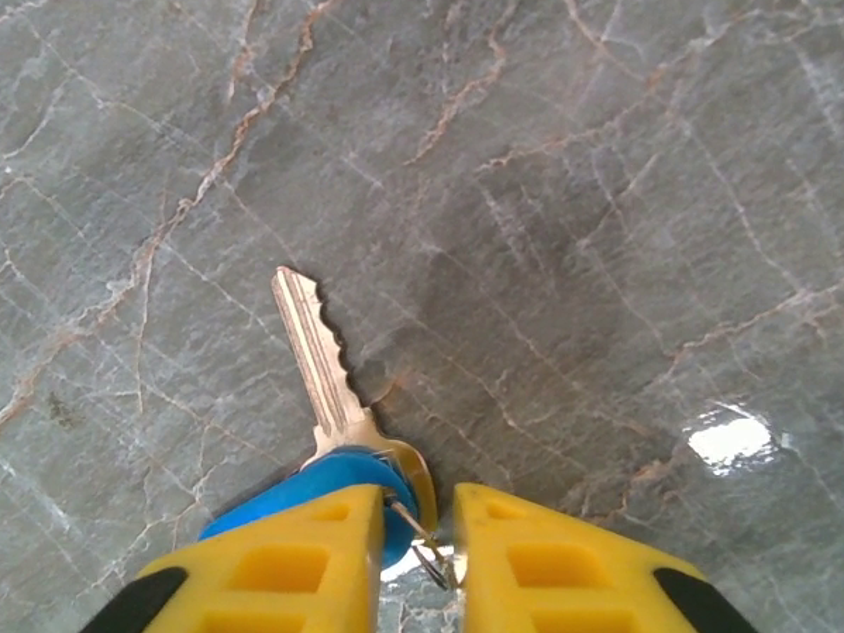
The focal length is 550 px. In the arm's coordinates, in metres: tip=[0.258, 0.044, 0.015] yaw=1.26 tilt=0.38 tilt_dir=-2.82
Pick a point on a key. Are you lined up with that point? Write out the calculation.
Key: at (345, 422)
Going straight down, the gripper lands at: (420, 508)
Offset right in the image ≈ -0.014 m
Offset up in the image ≈ 0.012 m
Image right, in the arm's axes = (cos(yaw), sin(yaw)) = (cos(1.26), sin(1.26)) = (0.306, 0.952)
Image up, in the arm's axes = (-sin(yaw), cos(yaw)) = (-0.952, 0.306)
Move = offset right * image right + offset up * image up = -0.014 * (0.306, 0.952) + 0.012 * (-0.952, 0.306) = (-0.016, -0.010) m
Goal = tip + move = (0.258, 0.044) + (-0.016, -0.010) = (0.242, 0.034) m
Distance to move = sqrt((-0.016)^2 + (-0.010)^2) = 0.019 m
Lined up (within 0.02 m)? 0.019 < 0.02, so yes
